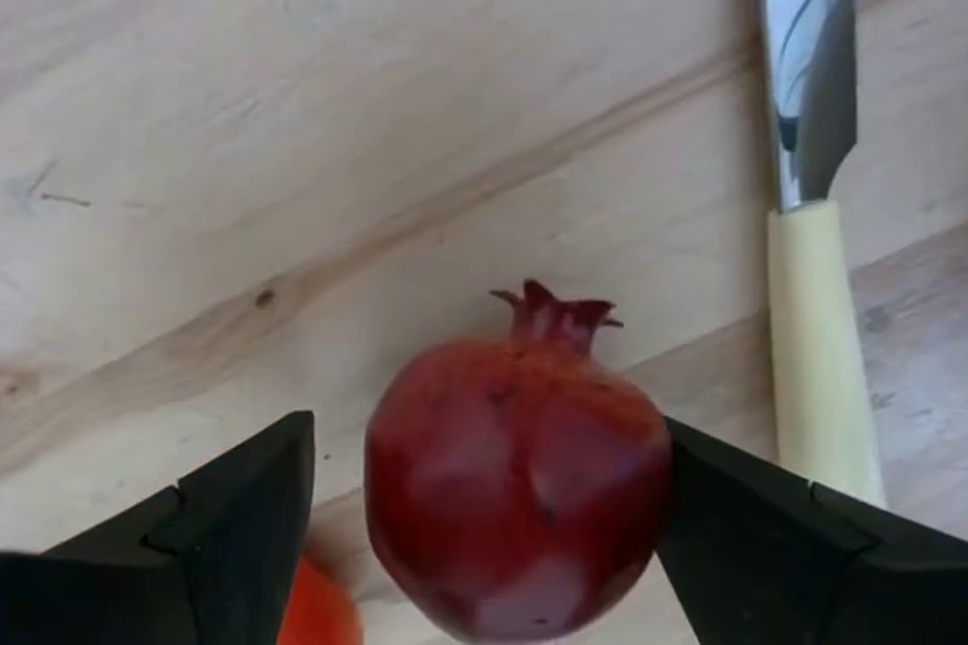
> Which of the image's two halves, right or left, should you print if you want the cream handle in the print? Return JSON.
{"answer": "right"}
> If this photo were mirrored side-to-side, on which side of centre would the cream handle be: left or right? Return JSON.
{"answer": "left"}
